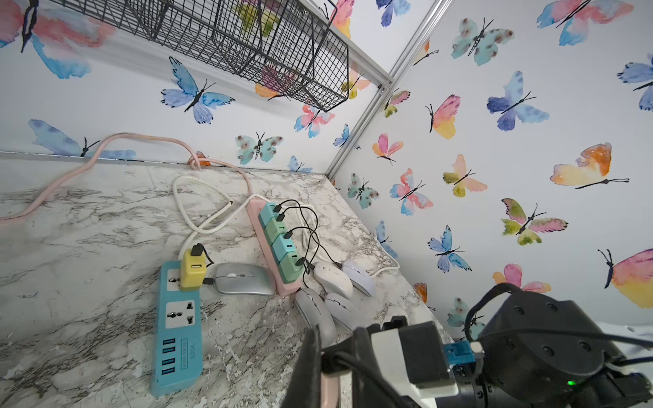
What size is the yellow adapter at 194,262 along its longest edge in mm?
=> Roughly 64 millimeters.
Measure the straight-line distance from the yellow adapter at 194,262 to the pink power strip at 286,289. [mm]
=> Roughly 178 millimeters.
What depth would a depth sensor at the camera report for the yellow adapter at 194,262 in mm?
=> Roughly 323 millimeters.
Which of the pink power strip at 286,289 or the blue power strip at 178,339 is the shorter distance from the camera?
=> The blue power strip.
